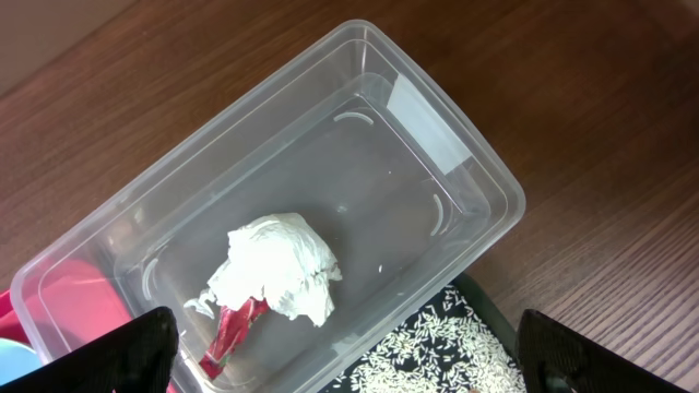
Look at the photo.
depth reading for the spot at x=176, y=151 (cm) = 25.0
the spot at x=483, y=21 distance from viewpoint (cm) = 36.9
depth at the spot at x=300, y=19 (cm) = 37.4
